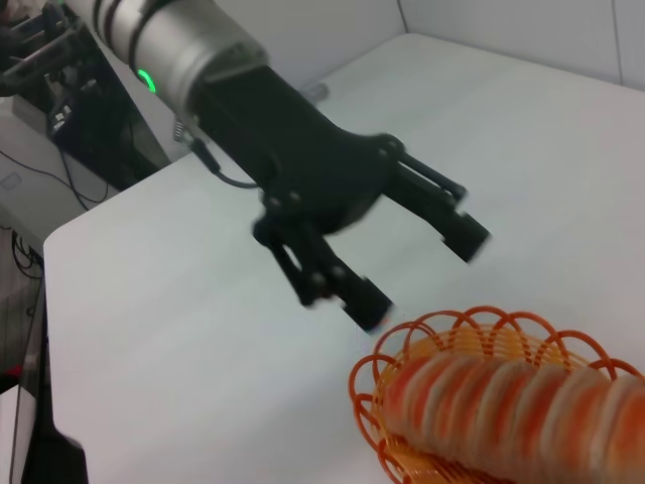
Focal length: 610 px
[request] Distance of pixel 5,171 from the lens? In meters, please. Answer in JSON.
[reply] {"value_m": 1.889}
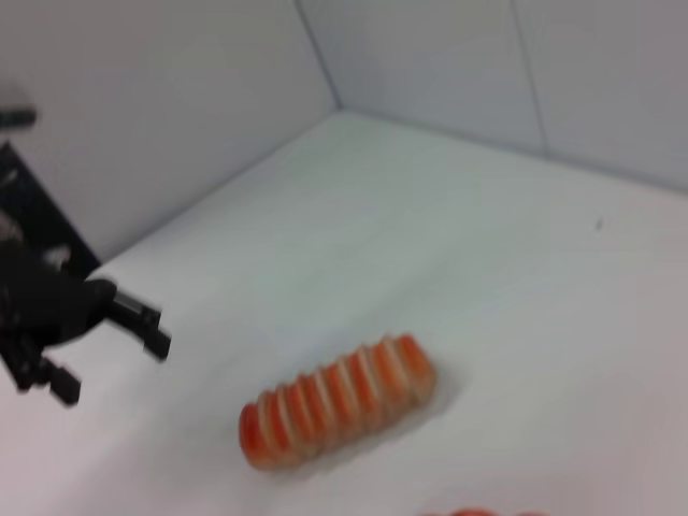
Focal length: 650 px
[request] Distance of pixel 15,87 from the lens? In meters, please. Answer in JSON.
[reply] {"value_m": 0.850}
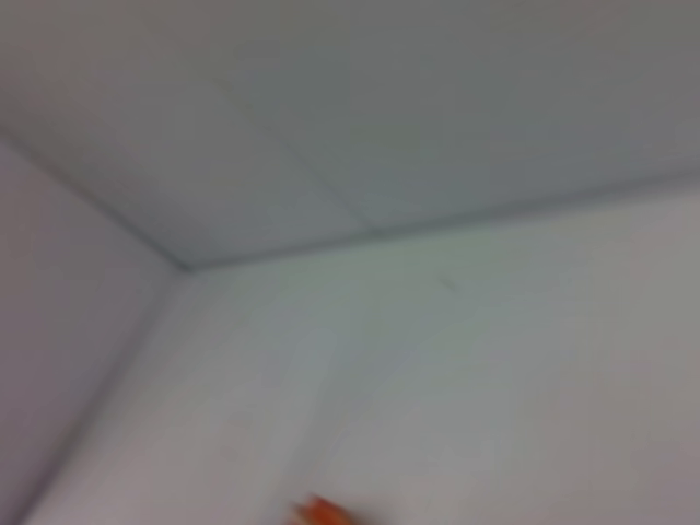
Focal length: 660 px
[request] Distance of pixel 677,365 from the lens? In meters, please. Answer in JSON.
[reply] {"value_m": 0.374}
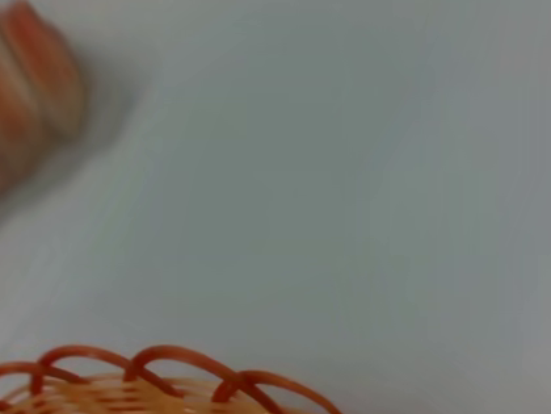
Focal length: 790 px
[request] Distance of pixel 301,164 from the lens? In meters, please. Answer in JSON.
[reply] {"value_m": 0.323}
